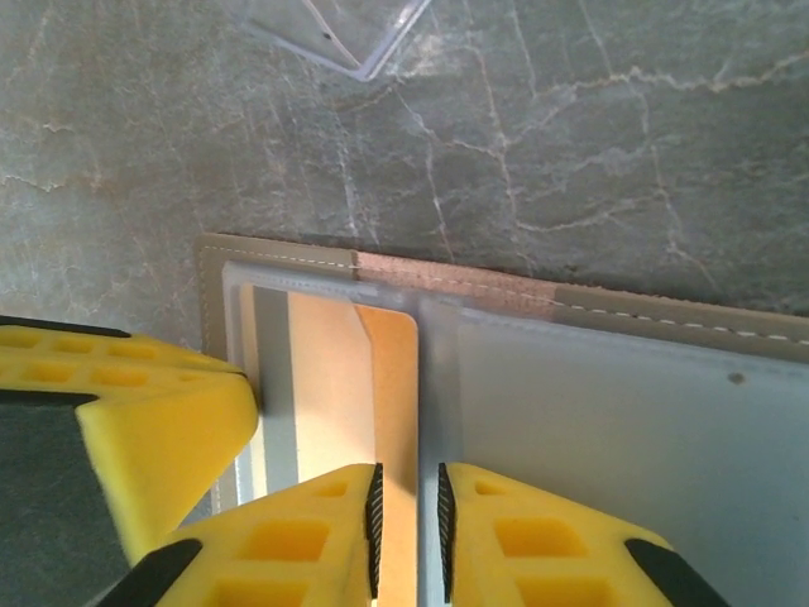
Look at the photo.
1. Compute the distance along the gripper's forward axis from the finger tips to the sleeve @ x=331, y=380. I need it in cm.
Roughly 2.6 centimeters
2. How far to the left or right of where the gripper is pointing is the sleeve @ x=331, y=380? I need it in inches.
Left 0.7 inches
